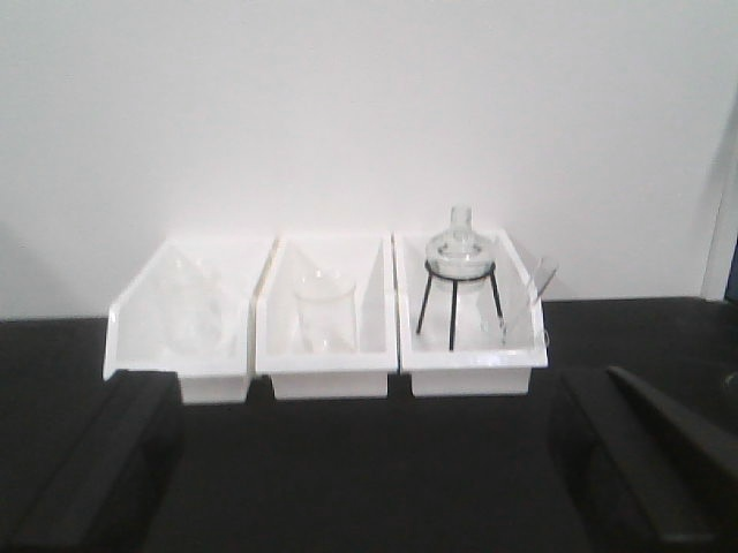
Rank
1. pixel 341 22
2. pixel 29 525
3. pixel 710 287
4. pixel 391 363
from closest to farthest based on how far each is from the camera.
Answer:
pixel 29 525 → pixel 391 363 → pixel 341 22 → pixel 710 287

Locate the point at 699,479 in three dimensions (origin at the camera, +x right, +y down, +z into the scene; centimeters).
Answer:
(4.4, 2.9, 7.5)

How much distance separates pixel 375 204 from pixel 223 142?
8.44 inches

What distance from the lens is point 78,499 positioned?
0.252 feet

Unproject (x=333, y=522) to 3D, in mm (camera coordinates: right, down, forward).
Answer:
(-29, 229, 494)

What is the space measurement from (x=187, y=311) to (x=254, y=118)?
26.9cm

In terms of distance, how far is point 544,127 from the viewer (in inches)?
28.59

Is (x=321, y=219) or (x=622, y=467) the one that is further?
(x=321, y=219)

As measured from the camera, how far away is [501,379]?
0.623 m

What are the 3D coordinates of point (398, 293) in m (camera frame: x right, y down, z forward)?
(0.034, 0.041, 0.634)

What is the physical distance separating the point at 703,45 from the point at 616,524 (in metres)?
0.763

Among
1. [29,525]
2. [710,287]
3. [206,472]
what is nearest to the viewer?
[29,525]

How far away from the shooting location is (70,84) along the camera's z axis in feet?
2.336

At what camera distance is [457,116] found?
2.368 feet

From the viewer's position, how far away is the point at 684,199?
765 mm

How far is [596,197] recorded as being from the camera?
30.10 inches

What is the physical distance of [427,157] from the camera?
0.744 meters

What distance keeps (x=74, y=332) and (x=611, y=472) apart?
0.853 metres

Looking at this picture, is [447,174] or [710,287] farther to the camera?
[710,287]

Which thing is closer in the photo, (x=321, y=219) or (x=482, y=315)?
(x=482, y=315)

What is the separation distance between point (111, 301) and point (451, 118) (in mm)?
549

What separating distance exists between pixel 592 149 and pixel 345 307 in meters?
0.379

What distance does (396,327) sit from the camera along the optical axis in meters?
0.615
